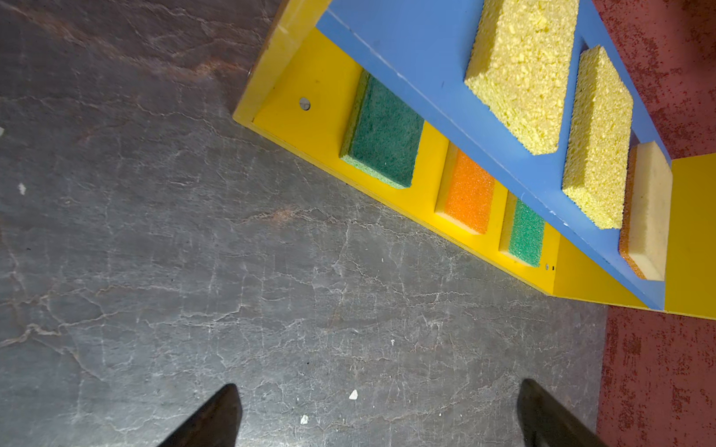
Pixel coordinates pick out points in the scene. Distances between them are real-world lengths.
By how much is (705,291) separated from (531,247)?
19.2cm

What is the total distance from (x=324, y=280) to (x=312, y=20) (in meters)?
0.19

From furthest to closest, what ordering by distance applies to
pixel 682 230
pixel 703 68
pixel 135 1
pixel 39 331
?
pixel 703 68
pixel 682 230
pixel 135 1
pixel 39 331

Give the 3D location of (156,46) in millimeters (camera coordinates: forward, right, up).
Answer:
(212, -135, 111)

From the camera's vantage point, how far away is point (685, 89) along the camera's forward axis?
1.380ft

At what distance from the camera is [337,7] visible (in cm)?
11.8

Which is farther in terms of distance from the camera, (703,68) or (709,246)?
(703,68)

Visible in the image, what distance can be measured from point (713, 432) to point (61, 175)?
916 mm

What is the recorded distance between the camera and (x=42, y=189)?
18.1cm

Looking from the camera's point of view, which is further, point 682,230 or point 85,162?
point 682,230

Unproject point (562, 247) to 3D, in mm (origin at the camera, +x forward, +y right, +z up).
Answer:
(462, 337, -37)

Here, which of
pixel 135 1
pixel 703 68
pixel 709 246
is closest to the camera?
pixel 135 1

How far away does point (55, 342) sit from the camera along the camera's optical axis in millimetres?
179

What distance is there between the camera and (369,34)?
0.413 ft

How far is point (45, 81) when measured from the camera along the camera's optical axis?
0.18 meters

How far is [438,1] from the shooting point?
15.0 centimetres

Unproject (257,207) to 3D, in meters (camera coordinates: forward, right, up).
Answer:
(0.240, -0.078, 0.011)

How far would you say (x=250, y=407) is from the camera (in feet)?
0.75

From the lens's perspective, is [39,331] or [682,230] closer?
[39,331]

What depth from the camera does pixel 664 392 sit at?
52.5 centimetres

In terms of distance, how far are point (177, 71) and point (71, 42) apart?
52mm

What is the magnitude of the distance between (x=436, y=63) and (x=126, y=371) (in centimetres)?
24.9
